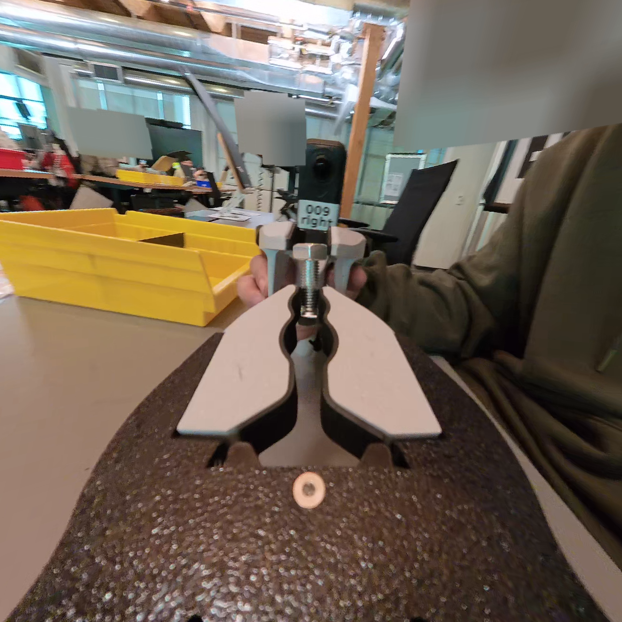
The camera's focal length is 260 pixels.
the point at [219, 58] to the point at [199, 551] depth separation - 443.1 cm.
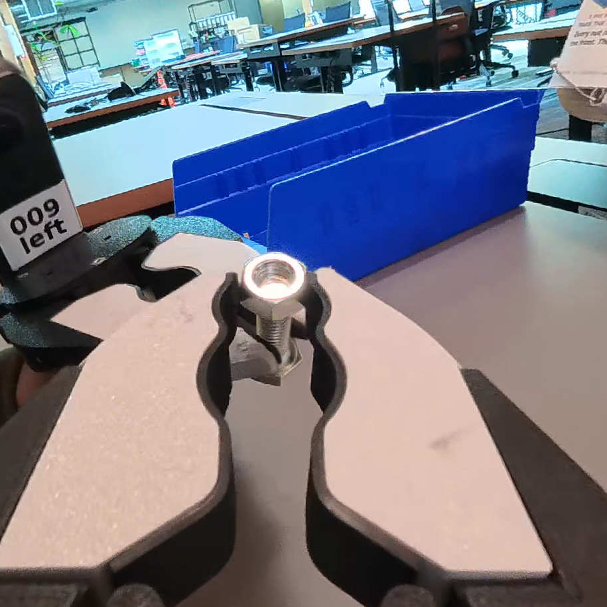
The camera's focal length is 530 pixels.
the point at [85, 155] to the point at [46, 234] depth separation - 90.9 cm.
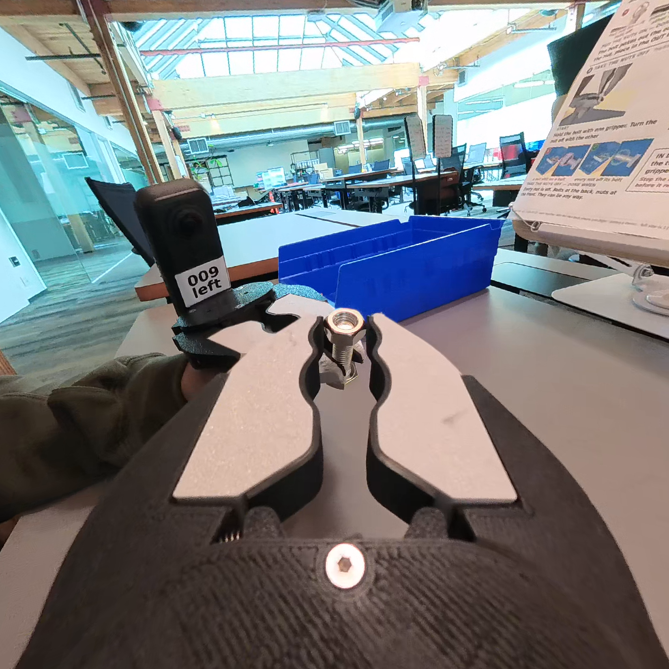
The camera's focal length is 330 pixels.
the point at [4, 221] to the point at [515, 181] depth separation - 219.7 cm.
